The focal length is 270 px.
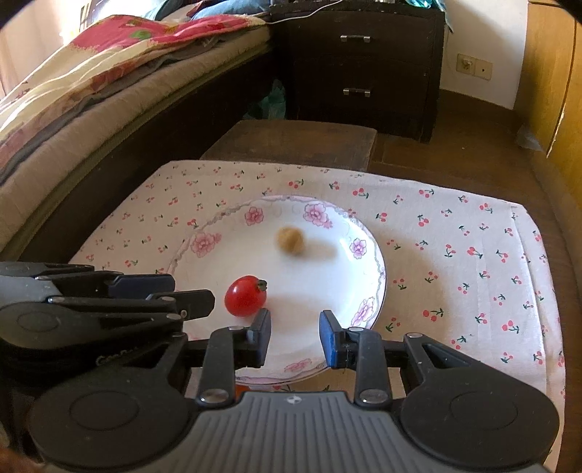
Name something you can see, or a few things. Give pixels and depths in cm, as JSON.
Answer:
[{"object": "red tomato", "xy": [244, 295], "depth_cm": 19.3}, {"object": "flowered plate", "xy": [367, 251], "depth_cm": 22.3}]

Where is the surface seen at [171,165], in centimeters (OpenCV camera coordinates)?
(-21.0, -15.2, 42.0)

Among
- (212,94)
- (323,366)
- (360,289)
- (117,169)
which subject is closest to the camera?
(323,366)

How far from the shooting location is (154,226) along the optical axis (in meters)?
0.32

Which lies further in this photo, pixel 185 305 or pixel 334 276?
pixel 334 276

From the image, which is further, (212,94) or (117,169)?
(212,94)

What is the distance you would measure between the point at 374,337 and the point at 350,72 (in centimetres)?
89.8

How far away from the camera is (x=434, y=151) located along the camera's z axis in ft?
2.62

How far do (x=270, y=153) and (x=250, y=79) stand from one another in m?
0.45

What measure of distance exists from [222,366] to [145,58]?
0.56 metres

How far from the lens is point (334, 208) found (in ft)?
0.83

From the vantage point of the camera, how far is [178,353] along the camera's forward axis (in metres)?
0.07

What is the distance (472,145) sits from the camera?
2.682 ft

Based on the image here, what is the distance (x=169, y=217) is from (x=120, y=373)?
0.30 metres

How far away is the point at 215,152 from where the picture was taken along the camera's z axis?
0.43 metres

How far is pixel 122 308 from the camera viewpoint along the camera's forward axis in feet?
0.35

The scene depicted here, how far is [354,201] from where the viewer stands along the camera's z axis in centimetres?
30.4

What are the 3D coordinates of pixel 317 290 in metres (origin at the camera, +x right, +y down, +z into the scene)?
(0.021, 0.031, 0.230)
